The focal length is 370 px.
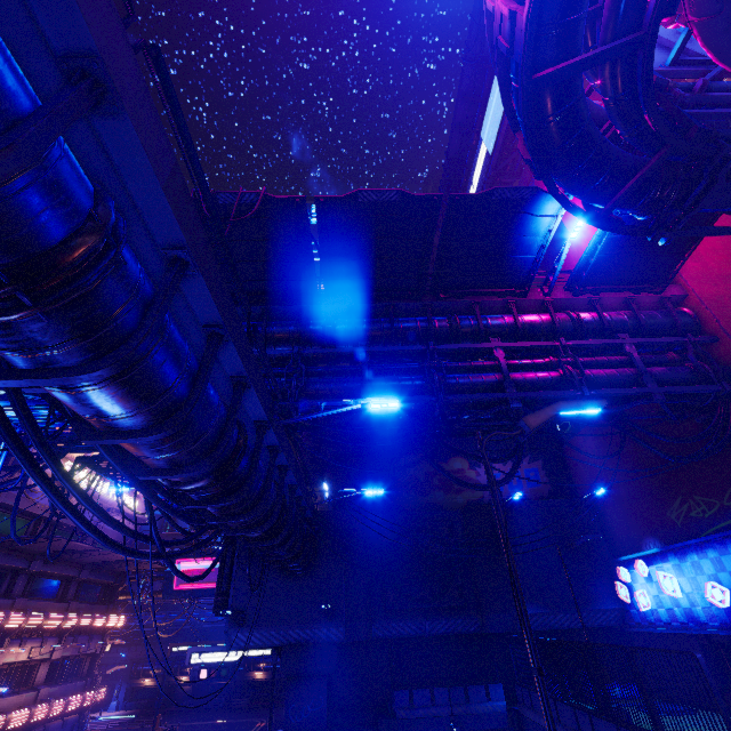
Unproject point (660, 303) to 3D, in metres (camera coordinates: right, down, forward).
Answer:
(12.65, -2.67, 15.66)

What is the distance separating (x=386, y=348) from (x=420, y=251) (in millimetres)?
3796

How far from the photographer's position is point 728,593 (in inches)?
521

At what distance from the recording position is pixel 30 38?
122 inches

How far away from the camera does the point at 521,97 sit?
289 inches

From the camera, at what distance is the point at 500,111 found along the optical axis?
28.7 meters

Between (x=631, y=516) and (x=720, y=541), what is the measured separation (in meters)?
5.50

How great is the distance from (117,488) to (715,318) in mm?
20605

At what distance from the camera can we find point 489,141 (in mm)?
31172

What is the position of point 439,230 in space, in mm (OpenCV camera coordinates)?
(8459, -15542, 41969)

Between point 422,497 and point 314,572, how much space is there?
8251 mm

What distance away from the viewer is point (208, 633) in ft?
176

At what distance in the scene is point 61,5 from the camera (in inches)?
114

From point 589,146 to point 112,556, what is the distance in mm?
34740

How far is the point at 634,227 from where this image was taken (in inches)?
397

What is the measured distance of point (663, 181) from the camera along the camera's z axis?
31.3 feet

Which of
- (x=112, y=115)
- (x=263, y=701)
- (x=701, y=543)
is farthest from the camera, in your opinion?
(x=263, y=701)

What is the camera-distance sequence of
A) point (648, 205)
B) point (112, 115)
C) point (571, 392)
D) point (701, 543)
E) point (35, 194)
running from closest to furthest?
point (35, 194)
point (112, 115)
point (648, 205)
point (571, 392)
point (701, 543)

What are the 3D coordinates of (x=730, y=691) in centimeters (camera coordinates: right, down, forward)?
(1420, 1269, 1422)

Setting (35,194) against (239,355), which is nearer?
(35,194)

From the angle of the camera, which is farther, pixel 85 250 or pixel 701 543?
pixel 701 543

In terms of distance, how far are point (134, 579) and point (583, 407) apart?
46920 mm

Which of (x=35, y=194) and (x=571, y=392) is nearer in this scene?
(x=35, y=194)
